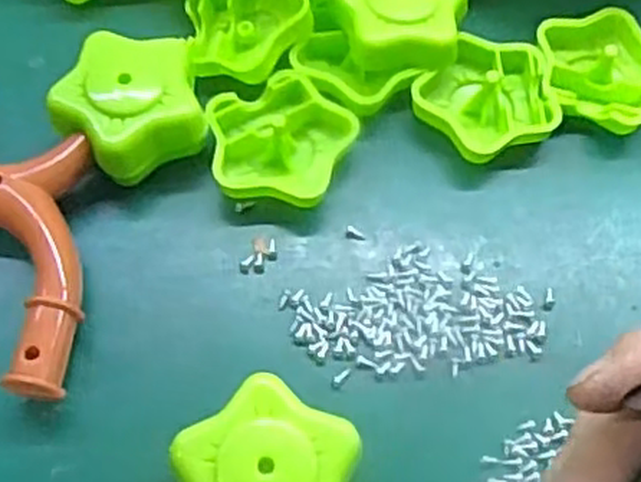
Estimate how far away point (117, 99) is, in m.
0.358
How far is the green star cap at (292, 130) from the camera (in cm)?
38.6
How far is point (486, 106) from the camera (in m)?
0.393
